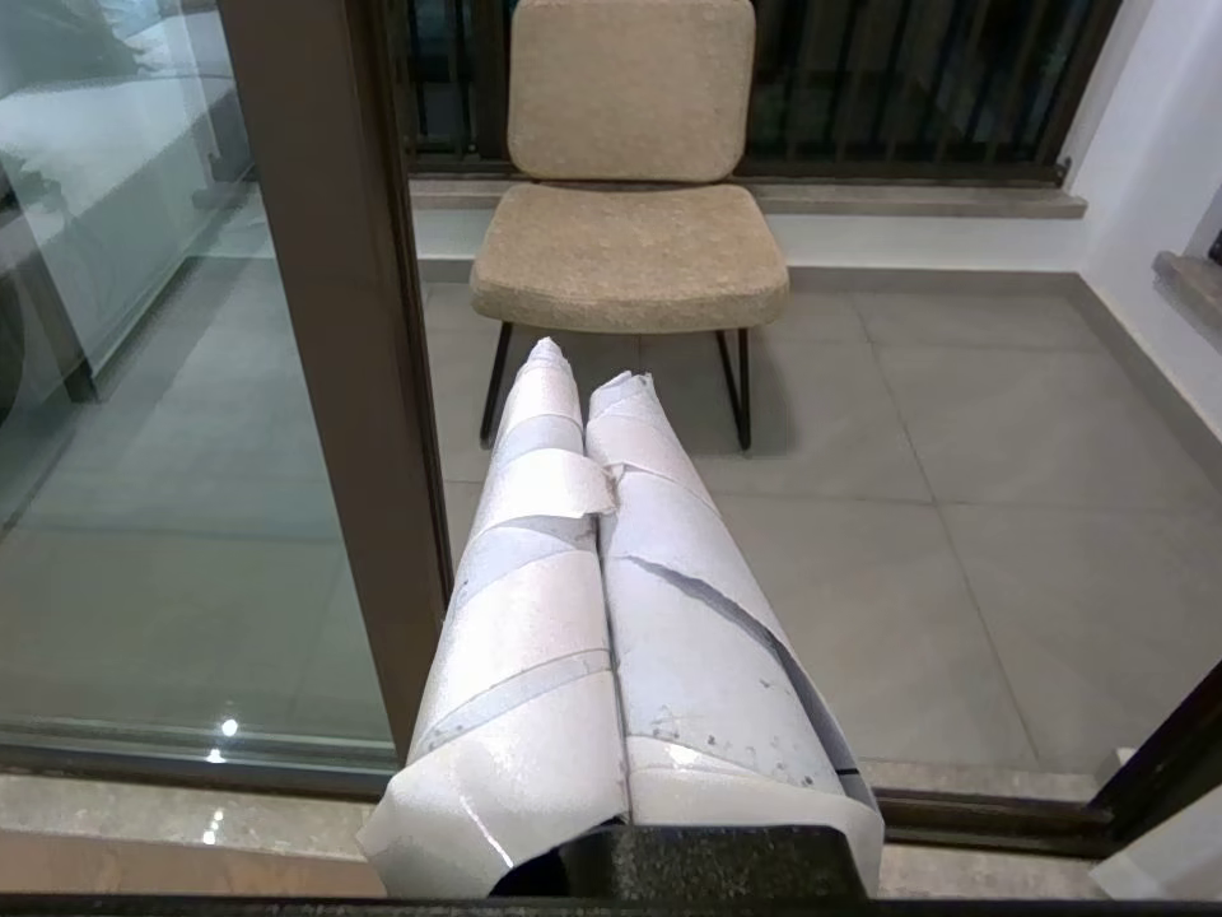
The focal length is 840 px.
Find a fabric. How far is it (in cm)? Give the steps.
Location: (637, 263)
Opposite edges: (478, 258), (783, 260)
Apparent size = √((783 - 478)² + (260 - 258)²) = 305 px
Physical size ≈ 63.5 cm
Depth = focal length · physical size / apparent size = 840 · 63.5 / 305 = 174.9 cm
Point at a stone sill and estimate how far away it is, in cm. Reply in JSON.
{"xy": [794, 199], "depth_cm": 223.1}
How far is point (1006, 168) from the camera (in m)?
2.206
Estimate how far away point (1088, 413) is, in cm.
194.2
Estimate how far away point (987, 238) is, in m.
2.264
